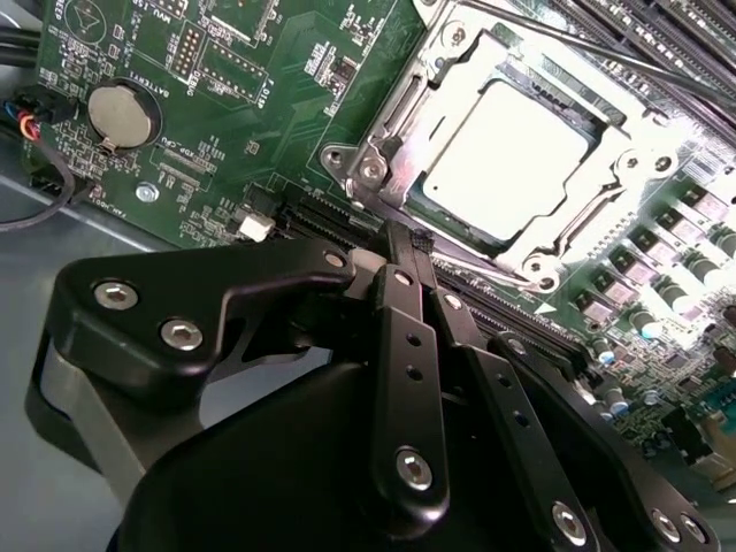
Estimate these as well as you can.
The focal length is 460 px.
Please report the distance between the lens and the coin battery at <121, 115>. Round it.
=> Around 14 cm.
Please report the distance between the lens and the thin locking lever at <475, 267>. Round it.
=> Around 17 cm.
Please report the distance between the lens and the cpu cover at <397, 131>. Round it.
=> Around 14 cm.
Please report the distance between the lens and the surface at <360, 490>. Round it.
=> Around 6 cm.
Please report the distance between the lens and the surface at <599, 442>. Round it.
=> Around 9 cm.
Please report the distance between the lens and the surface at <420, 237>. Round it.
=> Around 15 cm.
